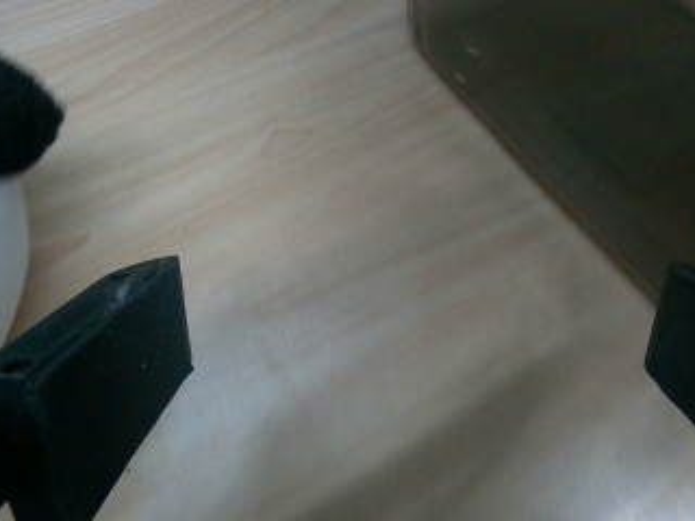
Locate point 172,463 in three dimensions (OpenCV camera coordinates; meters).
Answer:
(-0.044, 0.052, 0.122)

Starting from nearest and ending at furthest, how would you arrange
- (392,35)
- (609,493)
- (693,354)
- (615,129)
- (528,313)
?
(693,354) → (609,493) → (528,313) → (615,129) → (392,35)

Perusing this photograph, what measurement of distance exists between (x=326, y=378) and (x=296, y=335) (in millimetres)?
16

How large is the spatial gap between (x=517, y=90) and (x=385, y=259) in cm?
9.3

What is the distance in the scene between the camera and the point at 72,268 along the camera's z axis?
15.0 cm

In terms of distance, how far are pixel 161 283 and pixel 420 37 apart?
16.6 centimetres

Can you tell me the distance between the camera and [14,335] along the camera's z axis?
13.0cm

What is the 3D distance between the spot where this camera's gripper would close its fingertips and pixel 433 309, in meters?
0.03

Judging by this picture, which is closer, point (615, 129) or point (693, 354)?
point (693, 354)

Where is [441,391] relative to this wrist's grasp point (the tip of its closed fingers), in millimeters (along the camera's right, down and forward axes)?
(9, 29, 15)

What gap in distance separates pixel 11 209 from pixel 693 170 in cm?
20.8

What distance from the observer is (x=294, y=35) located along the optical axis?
0.661 ft

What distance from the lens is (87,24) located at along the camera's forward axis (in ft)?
0.69

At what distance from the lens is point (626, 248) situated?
0.14 m

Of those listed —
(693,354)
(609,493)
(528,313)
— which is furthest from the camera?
(528,313)

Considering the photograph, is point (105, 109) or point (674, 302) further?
point (105, 109)

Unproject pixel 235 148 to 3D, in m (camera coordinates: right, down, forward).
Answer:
(-0.040, -0.040, 0.172)

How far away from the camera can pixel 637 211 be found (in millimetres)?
152

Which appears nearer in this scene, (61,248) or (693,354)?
(693,354)

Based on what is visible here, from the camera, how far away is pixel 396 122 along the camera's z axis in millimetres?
175

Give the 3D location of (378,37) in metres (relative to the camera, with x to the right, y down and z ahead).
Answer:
(0.014, -0.095, 0.199)

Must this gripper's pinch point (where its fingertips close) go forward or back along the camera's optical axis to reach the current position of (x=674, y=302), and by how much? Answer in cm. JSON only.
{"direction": "back", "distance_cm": 3.4}

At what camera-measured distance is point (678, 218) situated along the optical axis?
0.15m

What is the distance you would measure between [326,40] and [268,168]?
0.235 ft

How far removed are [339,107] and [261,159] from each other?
0.122 feet

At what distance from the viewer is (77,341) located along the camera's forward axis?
6.3 cm

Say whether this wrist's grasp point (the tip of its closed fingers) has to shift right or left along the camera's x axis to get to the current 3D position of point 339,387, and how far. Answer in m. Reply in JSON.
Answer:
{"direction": "left", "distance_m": 0.018}
